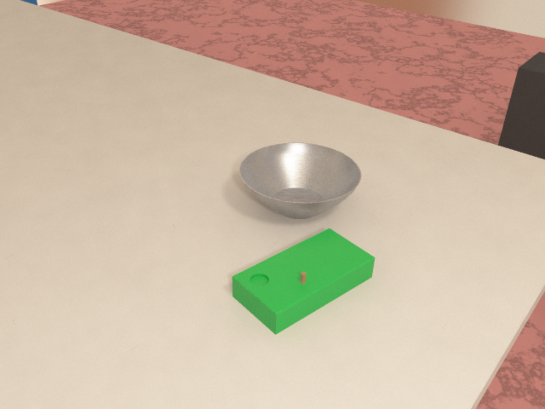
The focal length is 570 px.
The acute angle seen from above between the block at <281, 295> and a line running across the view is 40°.
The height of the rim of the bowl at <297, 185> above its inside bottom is 5.1 centimeters.
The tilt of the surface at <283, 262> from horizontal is 0°.
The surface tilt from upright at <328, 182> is 45°.
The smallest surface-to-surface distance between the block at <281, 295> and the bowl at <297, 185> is 2.8 centimeters.
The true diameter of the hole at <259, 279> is 2.1 centimeters.
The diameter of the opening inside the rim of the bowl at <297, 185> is 16.0 centimeters.
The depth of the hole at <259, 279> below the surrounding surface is 0.4 centimeters.
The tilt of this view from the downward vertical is 57°.
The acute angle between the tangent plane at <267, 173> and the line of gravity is 43°.
